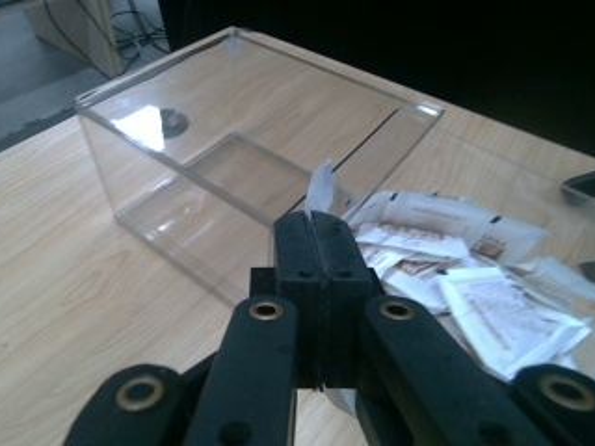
The depth of pixel (224, 233) is 0.235 meters.
The distance separating pixel (123, 183) and pixel (160, 136) is roughly 0.073 meters.
Between pixel (190, 292) and pixel (393, 277), the object deeper in the scene is pixel (190, 292).
Looking at pixel (160, 136) and pixel (123, 183), the camera sits closer to pixel (123, 183).
